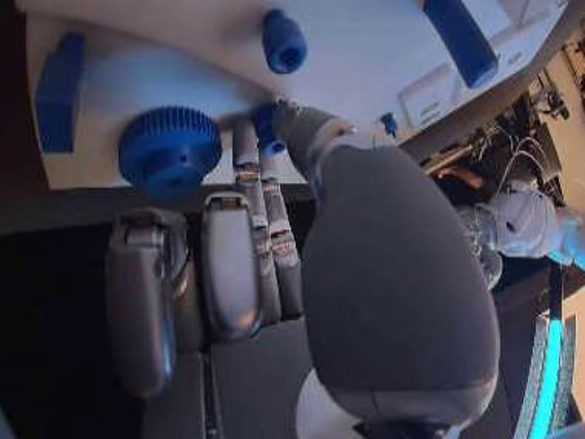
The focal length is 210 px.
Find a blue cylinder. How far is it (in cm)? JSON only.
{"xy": [284, 43], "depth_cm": 5.4}
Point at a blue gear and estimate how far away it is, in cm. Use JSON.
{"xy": [163, 151], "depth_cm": 8.7}
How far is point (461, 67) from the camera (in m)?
0.066
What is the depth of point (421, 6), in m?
0.071
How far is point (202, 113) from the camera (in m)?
0.095
